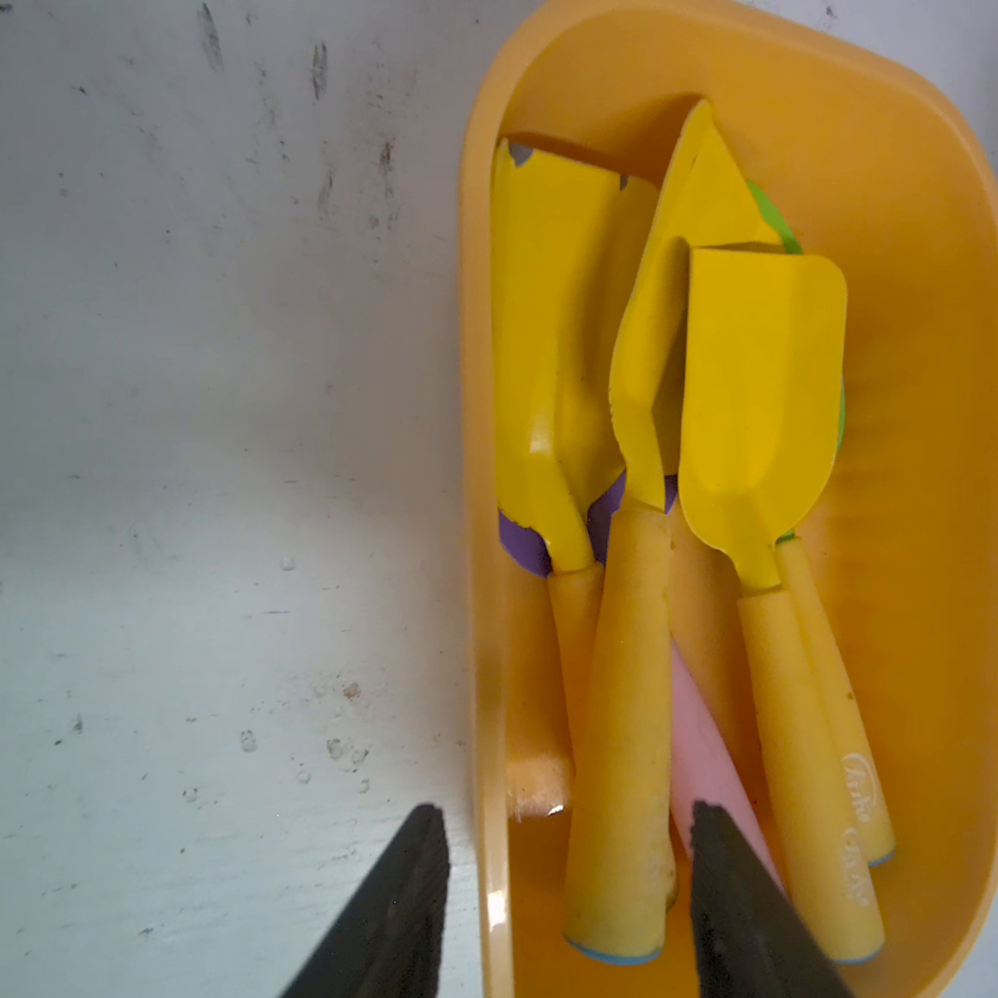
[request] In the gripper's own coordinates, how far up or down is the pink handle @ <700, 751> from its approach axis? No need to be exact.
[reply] The up/down offset of the pink handle @ <700, 751> from the tool axis, in the end effector's frame, is 5 centimeters down.
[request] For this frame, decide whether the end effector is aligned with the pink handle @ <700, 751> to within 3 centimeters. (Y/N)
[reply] N
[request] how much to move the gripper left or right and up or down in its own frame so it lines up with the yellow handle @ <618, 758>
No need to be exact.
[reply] It's 1 centimeter to the right and 3 centimeters down.
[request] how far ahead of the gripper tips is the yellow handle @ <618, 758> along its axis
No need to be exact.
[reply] Estimated 4 centimeters.
